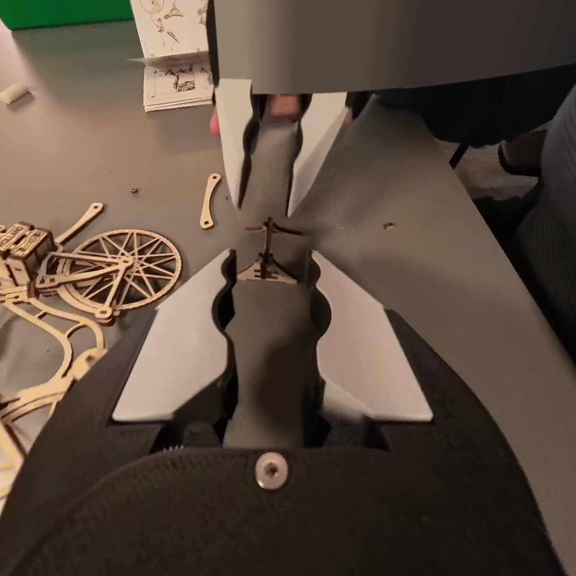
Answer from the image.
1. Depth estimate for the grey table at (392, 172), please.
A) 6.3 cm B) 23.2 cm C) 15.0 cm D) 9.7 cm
B) 23.2 cm
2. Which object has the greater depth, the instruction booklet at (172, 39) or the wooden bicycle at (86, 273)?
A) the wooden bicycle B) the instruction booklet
B) the instruction booklet
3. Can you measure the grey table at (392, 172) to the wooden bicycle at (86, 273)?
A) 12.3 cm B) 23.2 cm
B) 23.2 cm
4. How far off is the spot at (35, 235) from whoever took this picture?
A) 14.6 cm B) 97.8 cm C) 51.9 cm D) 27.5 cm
A) 14.6 cm
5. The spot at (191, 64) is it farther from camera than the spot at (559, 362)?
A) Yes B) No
A) Yes
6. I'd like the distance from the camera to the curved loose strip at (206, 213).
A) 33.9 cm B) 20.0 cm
B) 20.0 cm
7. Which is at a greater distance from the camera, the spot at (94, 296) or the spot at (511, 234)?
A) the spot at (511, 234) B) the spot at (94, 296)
A) the spot at (511, 234)
